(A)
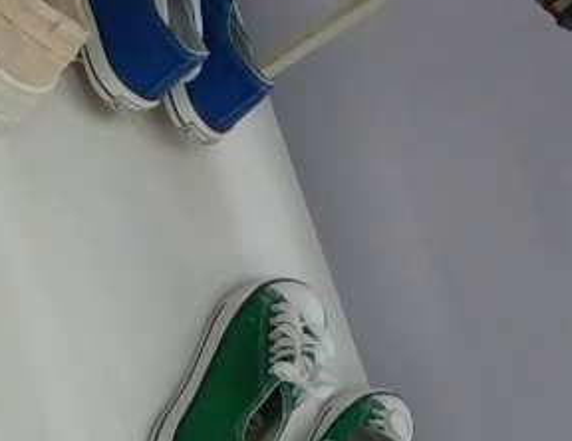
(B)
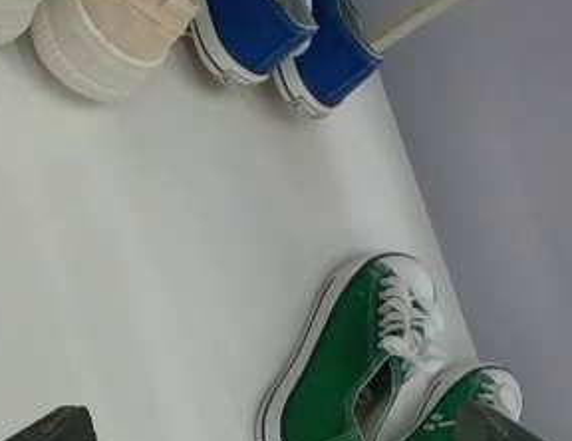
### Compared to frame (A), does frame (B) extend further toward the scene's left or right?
left

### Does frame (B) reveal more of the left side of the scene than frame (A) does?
yes

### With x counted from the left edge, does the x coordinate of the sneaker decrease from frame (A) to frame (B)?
no

